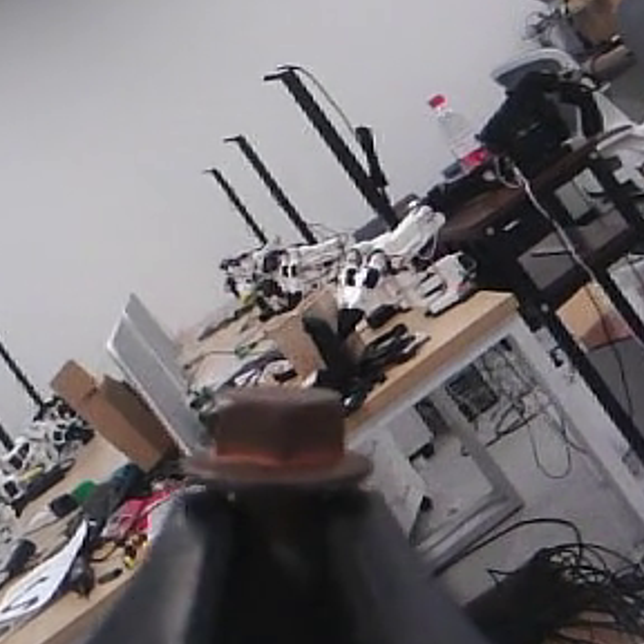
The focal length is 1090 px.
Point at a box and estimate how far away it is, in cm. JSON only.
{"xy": [106, 403], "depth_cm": 224.6}
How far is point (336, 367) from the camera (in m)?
1.981
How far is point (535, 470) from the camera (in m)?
3.149
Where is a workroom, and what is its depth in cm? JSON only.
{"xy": [423, 486], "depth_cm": 350.4}
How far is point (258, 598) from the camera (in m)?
0.109
